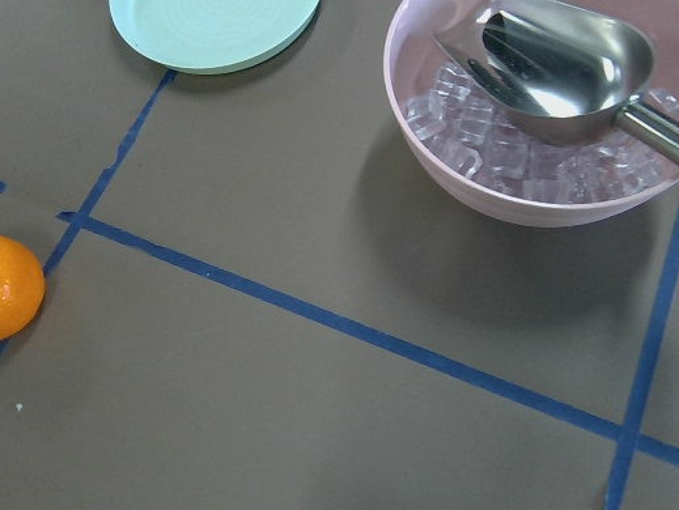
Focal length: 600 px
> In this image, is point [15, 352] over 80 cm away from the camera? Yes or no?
no
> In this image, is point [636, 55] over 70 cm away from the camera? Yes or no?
no
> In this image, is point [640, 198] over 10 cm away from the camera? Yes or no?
yes
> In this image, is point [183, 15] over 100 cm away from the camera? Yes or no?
no
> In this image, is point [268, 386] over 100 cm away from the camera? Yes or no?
no
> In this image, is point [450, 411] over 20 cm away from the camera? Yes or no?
yes
